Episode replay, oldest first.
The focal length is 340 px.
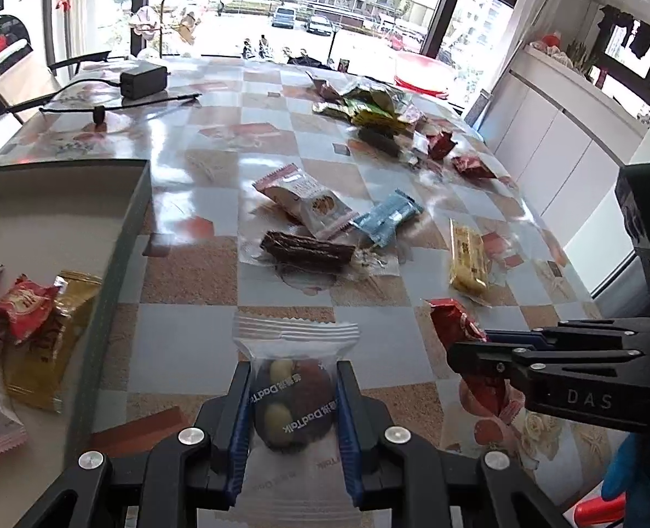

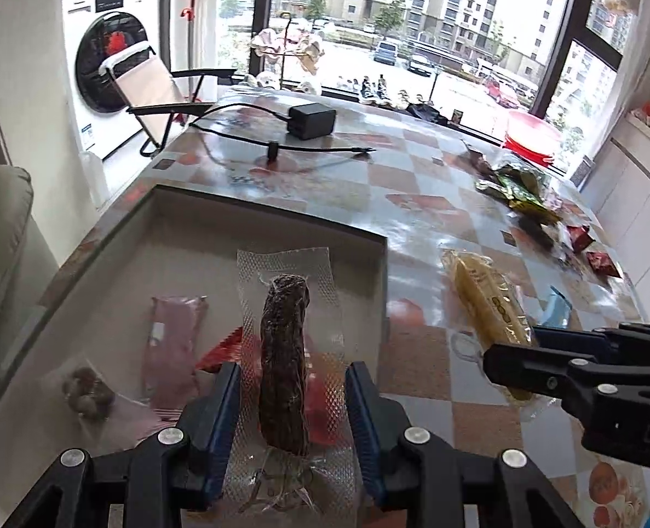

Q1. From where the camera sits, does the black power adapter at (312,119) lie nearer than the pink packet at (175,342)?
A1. no

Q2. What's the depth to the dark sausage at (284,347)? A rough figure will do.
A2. 12 cm or so.

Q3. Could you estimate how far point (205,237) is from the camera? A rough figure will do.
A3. I'd estimate 27 cm.

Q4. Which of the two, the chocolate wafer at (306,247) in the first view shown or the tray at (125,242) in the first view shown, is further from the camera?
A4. The more distant is the chocolate wafer.

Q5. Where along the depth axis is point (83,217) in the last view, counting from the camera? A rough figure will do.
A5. Depth: 89 cm.

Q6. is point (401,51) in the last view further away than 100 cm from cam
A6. yes

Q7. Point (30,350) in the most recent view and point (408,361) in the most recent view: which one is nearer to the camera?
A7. The closer one is point (30,350) in the most recent view.

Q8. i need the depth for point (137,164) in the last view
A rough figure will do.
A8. The camera is 130 cm from point (137,164) in the last view.

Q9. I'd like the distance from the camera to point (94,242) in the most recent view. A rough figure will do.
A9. Roughly 25 cm.

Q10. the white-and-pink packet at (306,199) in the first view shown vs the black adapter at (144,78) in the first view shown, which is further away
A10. The black adapter lies farther out.

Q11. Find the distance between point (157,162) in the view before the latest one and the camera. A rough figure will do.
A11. About 29 cm.

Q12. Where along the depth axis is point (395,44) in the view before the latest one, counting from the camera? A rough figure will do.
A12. Point (395,44) in the view before the latest one sits about 191 cm away.

